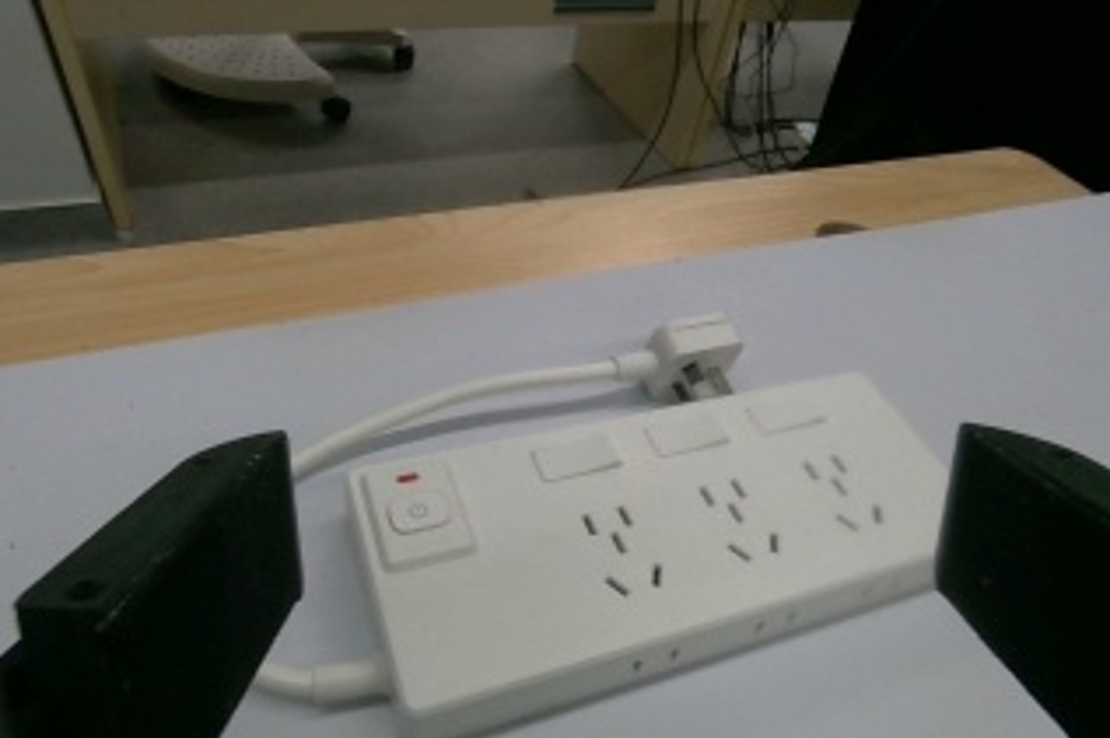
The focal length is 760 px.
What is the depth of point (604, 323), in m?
0.355
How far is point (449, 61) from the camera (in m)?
2.009
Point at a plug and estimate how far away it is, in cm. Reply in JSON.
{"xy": [695, 344], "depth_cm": 30.1}
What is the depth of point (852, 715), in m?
0.240
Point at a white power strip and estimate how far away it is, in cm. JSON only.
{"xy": [604, 550], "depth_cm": 24.0}
